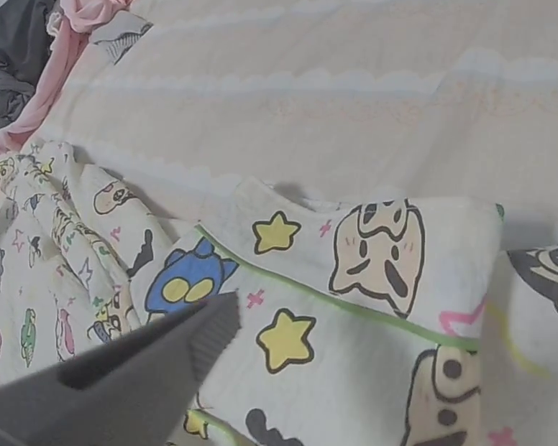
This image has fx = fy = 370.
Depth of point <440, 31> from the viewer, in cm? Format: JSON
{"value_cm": 17.4}
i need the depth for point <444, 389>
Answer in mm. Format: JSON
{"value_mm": 88}
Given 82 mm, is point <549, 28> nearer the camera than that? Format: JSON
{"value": false}
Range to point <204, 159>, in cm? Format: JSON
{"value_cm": 25.6}
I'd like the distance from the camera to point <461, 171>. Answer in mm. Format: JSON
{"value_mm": 144}
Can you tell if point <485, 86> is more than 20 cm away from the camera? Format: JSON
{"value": false}
